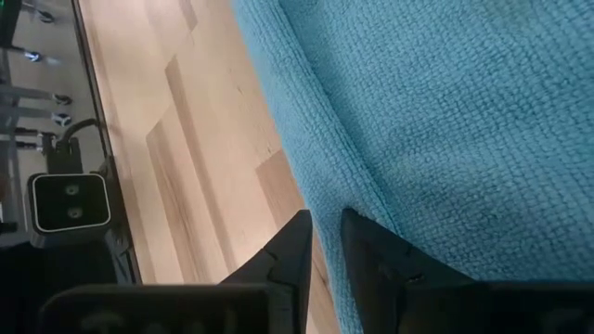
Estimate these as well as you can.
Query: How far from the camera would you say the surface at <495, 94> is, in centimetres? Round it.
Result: About 8 cm.
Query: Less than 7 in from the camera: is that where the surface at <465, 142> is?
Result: Yes.
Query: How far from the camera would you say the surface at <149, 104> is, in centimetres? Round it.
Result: Somewhere near 21 cm.
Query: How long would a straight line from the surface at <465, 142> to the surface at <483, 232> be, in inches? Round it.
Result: They're about 1 in apart.
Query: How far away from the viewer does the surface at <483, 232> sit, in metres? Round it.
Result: 0.08 m, roughly.
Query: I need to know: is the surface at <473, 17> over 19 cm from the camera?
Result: No.
